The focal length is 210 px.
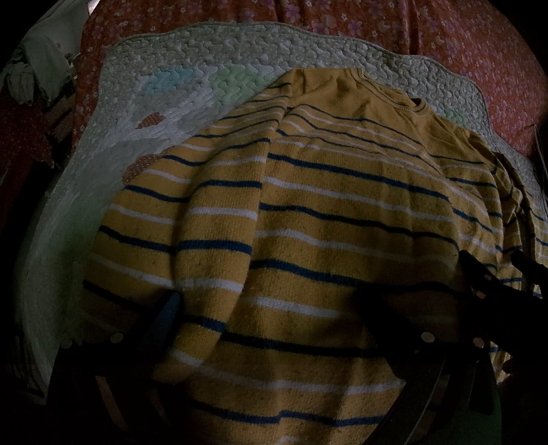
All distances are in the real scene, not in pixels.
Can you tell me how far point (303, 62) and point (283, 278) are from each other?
1.026ft

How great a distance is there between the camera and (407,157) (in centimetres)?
16.7

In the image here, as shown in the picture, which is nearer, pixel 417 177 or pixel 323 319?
pixel 323 319

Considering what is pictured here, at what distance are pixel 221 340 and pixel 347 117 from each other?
0.237 meters

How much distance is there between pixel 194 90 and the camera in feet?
0.808

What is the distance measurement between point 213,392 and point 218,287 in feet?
0.164

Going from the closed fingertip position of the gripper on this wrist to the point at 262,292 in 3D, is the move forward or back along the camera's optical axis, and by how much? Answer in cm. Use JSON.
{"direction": "back", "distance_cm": 3.7}

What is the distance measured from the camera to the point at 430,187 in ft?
0.406

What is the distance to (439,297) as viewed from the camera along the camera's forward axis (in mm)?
83

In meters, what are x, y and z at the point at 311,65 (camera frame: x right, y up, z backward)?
(0.058, 0.248, -0.243)

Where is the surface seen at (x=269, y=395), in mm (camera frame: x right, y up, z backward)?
(-1, -71, -70)

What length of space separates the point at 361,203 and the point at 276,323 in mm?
86

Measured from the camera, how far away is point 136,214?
0.403 feet

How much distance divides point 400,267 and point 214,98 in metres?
0.291

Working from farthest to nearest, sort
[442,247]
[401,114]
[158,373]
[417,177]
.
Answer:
[401,114] > [417,177] > [442,247] > [158,373]

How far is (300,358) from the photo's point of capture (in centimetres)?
8.1

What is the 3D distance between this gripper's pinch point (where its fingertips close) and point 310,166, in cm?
8.1

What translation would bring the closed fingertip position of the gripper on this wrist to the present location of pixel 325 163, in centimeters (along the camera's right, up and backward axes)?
(3.6, 7.9, -0.4)

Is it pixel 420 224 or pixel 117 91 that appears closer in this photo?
pixel 420 224

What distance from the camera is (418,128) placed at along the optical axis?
0.213m

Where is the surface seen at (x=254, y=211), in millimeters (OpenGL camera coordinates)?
(-10, 10, -109)

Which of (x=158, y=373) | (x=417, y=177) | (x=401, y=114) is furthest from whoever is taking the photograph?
(x=401, y=114)

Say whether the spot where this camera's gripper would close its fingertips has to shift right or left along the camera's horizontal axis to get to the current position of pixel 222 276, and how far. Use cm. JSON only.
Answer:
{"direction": "left", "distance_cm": 2.2}

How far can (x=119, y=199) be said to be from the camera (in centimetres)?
12.4

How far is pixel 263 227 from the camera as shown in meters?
0.114

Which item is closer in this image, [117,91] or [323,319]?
[323,319]

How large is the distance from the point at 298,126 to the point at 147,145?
0.167 metres
